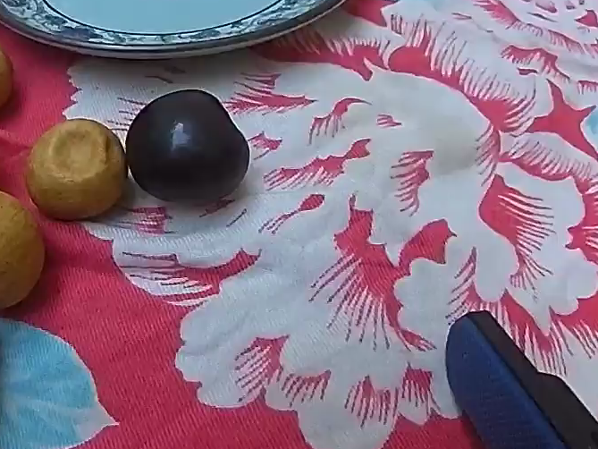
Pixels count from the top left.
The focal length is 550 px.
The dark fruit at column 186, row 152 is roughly 1.0 inches across.
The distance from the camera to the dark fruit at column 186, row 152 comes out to 4.7 inches.
